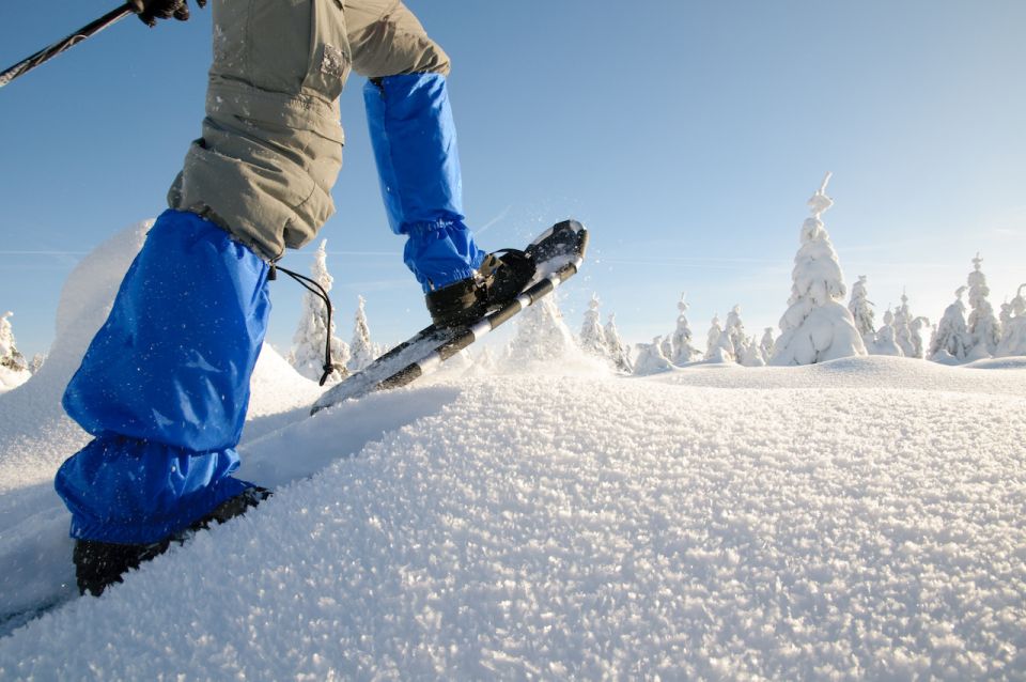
Input: What is the depth value of the black boot at column 129, row 557?
A: 37.1 cm B: 9.6 cm C: 18.9 cm D: 72.9 cm
Output: D: 72.9 cm
